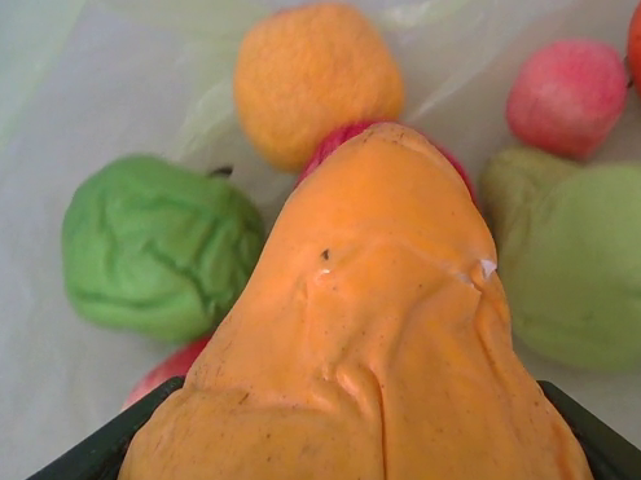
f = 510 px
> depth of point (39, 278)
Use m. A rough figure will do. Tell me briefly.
The z-distance from the camera to point (39, 278) is 0.26 metres.
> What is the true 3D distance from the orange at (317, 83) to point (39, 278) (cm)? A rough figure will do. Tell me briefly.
distance from the orange at (317, 83) to point (39, 278) is roughly 18 centimetres
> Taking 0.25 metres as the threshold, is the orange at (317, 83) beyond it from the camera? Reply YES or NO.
NO
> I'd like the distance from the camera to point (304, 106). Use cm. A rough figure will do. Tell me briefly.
The range from the camera to point (304, 106) is 17 centimetres.
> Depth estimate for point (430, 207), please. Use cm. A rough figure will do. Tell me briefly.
Looking through the camera, point (430, 207) is about 9 centimetres away.
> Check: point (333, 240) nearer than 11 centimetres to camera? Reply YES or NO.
YES
